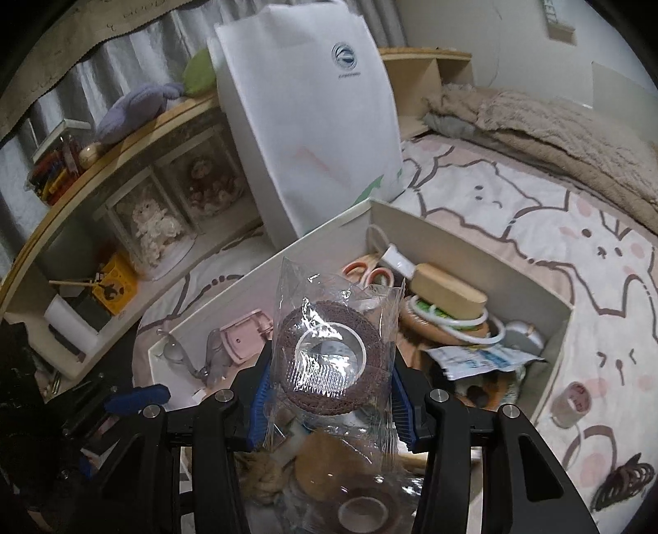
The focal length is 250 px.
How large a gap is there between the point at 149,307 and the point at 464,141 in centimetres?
94.0

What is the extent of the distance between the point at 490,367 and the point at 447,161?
0.565 metres

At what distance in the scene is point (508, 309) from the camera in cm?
21.2

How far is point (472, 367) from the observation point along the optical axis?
15.0 cm

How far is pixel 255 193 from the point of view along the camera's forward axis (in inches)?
13.71

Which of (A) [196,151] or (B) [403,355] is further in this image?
(A) [196,151]

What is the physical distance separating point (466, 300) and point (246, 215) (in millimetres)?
454

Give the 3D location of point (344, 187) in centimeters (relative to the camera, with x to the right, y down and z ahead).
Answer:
(1.9, -13.8, 34.9)

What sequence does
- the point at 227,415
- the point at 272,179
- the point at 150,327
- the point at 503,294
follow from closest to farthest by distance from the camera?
the point at 227,415, the point at 503,294, the point at 272,179, the point at 150,327

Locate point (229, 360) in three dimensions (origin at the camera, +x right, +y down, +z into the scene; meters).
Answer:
(-0.105, 0.081, 0.240)

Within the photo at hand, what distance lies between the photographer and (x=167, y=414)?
0.066m

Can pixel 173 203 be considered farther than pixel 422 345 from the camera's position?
Yes

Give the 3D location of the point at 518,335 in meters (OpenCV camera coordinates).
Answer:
(0.184, 0.052, 0.196)

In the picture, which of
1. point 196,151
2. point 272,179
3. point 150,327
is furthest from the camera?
point 196,151

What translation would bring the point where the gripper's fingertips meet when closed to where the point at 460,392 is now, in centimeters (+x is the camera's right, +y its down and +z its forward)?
(10.6, 5.5, 4.8)

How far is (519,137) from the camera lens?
463 millimetres

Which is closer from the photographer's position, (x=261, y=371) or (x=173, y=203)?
(x=261, y=371)

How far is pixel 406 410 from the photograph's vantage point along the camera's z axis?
7.6cm

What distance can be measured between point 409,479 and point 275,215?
349 mm

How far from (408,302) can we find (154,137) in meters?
0.463

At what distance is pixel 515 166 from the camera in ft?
1.554

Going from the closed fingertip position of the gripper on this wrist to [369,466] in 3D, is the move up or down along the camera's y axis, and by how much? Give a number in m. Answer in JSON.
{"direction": "down", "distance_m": 0.081}

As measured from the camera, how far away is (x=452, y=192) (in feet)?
1.485

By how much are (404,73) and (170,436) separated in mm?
1082

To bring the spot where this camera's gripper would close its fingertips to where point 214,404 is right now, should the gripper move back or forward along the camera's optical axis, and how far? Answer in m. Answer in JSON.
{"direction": "back", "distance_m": 0.059}

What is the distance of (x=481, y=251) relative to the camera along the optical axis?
211mm

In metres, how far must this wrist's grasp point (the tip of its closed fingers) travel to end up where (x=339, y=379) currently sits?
0.043
